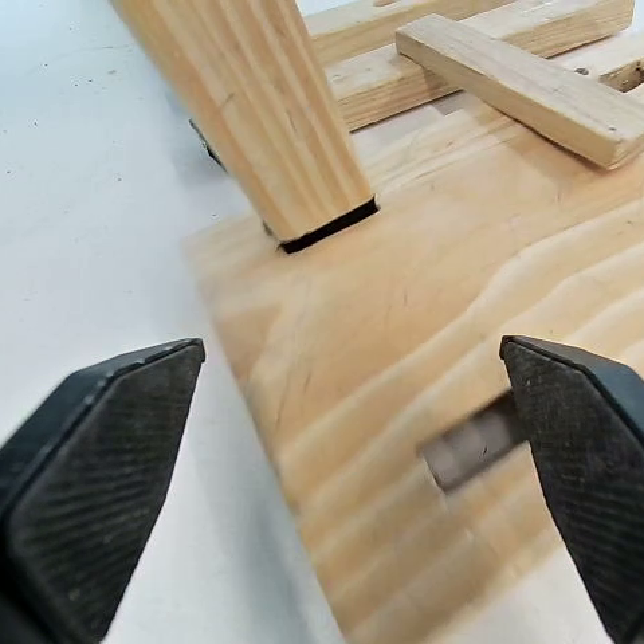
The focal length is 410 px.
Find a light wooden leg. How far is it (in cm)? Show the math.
Location: (238, 59)
Opposite edges: (205, 132), (314, 56)
Size in pixels = √((314 − 205)² + (132 − 56)²) = 133 px
Real size ≈ 4.0 cm
Depth = focal length × real size ÷ size in pixels = 410 × 4.0 ÷ 133 = 12.3 cm
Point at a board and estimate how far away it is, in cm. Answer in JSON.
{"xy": [360, 341], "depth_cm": 12.4}
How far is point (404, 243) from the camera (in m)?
0.143
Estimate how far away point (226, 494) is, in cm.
12.0
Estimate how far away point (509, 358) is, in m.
0.095
